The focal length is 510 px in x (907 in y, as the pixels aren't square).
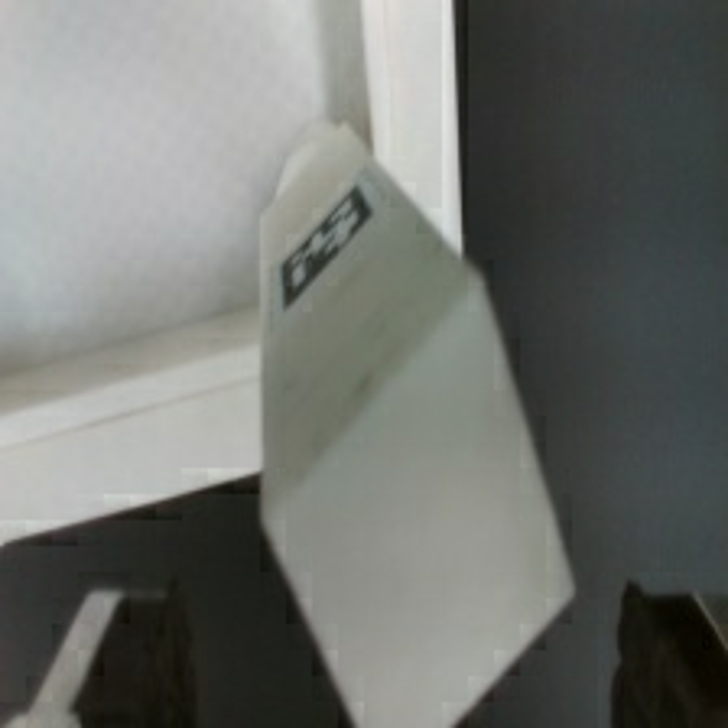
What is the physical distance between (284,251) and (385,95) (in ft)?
0.20

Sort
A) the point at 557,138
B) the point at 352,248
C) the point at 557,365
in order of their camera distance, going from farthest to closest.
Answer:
the point at 557,365
the point at 557,138
the point at 352,248

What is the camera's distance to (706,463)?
9.34 inches

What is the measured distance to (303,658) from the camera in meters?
0.25

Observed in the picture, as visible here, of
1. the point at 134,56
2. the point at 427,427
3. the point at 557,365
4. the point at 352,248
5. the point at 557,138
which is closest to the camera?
the point at 427,427

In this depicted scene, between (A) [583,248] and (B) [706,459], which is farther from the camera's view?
(B) [706,459]

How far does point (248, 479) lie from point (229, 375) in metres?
0.05

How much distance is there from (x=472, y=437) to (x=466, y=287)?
0.01m

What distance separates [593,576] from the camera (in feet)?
0.81

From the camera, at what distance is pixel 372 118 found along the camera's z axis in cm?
16.4

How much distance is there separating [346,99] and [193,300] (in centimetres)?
7.3

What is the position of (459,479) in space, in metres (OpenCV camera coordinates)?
(0.011, 0.008, 0.063)

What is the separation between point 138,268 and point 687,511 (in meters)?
0.25

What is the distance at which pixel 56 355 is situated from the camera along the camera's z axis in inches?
7.87

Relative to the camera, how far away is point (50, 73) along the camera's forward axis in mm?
179

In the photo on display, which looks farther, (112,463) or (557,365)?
(557,365)

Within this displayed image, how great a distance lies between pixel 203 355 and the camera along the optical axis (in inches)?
7.11

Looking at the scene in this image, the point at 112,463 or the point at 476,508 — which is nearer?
the point at 476,508

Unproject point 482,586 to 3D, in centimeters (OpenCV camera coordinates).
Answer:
(1.5, 1.7, 6.7)

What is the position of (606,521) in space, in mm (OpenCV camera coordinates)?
(110, 43, 240)

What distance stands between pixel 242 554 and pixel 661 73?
0.674ft

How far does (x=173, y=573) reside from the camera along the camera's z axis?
231mm

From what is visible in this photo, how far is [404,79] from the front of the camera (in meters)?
0.16
